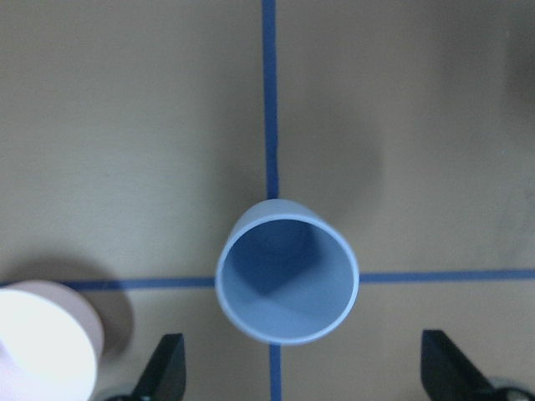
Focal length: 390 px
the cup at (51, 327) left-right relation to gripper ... Left.
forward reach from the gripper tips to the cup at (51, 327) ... 15 centimeters.
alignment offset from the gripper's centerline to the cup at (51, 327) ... Left: 20 centimeters, down: 7 centimeters.
